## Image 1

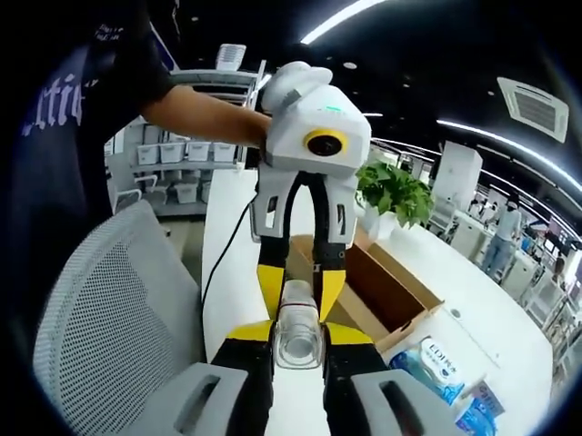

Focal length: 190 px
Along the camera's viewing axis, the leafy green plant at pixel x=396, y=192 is 2.1 feet out.
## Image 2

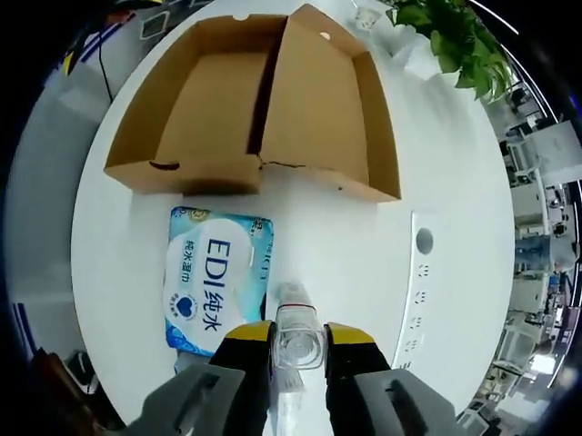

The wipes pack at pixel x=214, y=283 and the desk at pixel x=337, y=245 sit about 0.5 feet from each other.
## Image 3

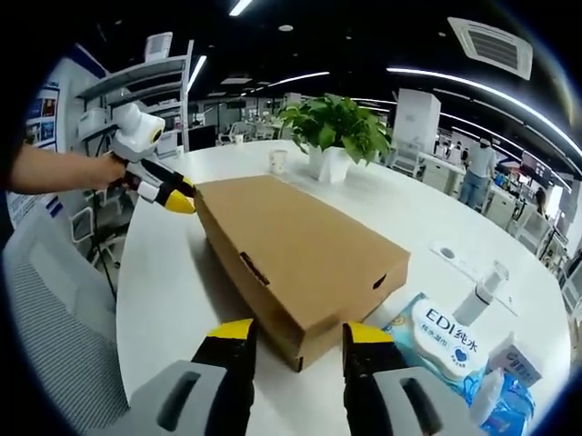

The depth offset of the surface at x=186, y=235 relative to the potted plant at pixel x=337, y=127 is -0.6 feet.
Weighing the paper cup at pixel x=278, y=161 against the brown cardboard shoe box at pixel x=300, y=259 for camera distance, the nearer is the brown cardboard shoe box.
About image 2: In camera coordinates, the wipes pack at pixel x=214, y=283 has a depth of 0.4 feet.
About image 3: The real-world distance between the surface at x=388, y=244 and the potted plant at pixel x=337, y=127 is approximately 1.5 feet.
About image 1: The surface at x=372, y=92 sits 10.4 feet from the camera.
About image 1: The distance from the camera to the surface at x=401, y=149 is 16.5 feet.
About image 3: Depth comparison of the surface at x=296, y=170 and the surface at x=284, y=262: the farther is the surface at x=296, y=170.
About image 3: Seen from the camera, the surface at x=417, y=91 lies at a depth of 11.2 feet.
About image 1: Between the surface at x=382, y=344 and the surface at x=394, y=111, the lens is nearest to the surface at x=382, y=344.
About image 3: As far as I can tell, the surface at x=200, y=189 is 0.9 feet from the camera.
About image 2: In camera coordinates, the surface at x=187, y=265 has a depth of 0.4 feet.
